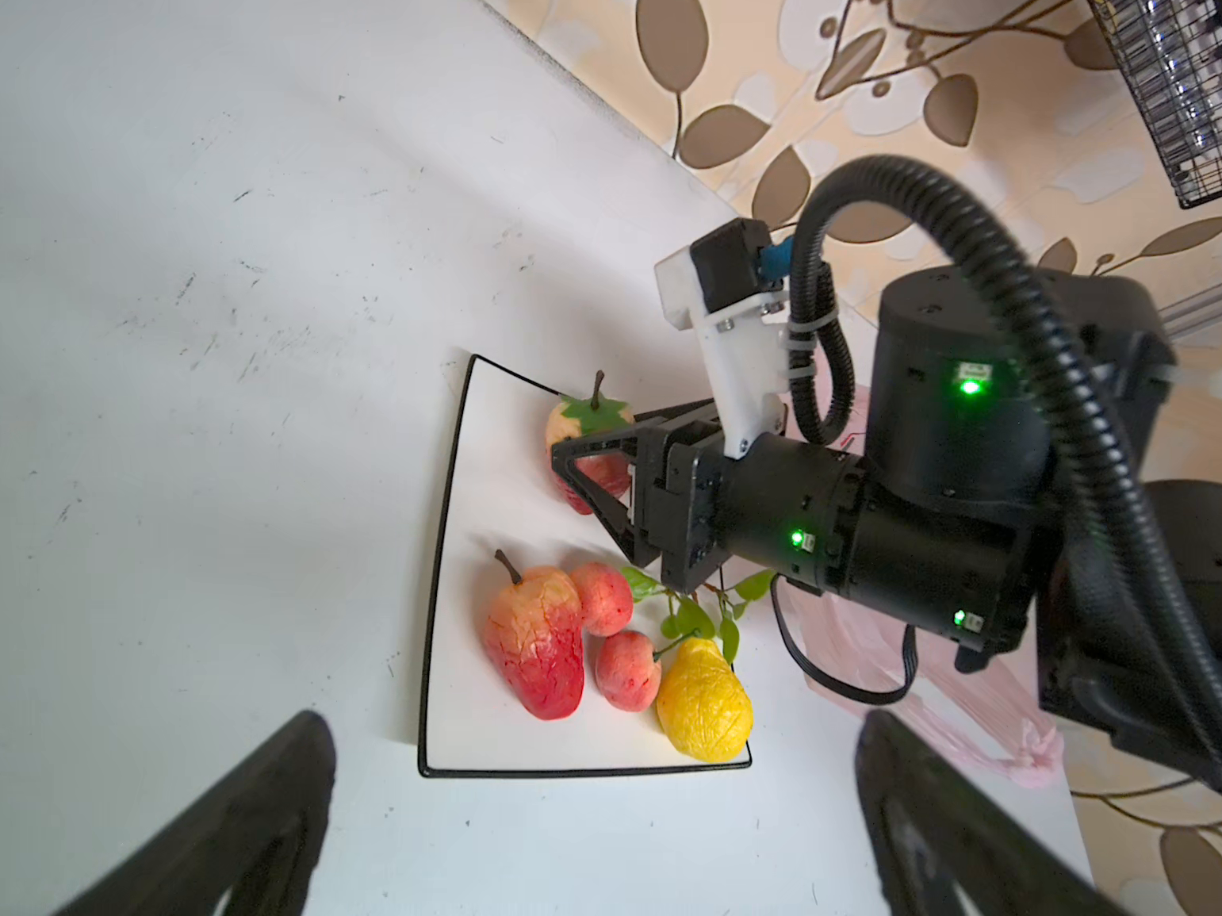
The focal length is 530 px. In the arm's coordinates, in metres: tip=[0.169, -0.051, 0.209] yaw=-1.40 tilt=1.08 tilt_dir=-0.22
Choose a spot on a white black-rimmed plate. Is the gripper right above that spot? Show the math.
White black-rimmed plate: at (450, 542)
Going straight down, the gripper lands at: (332, 747)
Gap right in the image ≈ 0.039 m
Gap up in the image ≈ 0.094 m
Image right, in the arm's axes = (cos(yaw), sin(yaw)) = (cos(-1.40), sin(-1.40)) = (0.170, -0.985)
Image up, in the arm's axes = (-sin(yaw), cos(yaw)) = (0.985, 0.170)
Move = gap right × image right + gap up × image up = 0.039 × (0.170, -0.985) + 0.094 × (0.985, 0.170) = (0.099, -0.022) m
Goal = tip + move = (0.169, -0.051) + (0.099, -0.022) = (0.268, -0.073) m
Length of the move = √(0.099² + (-0.022)²) = 0.101 m
Lined up (within 0.02 m)? 0.101 ≥ 0.02, so no
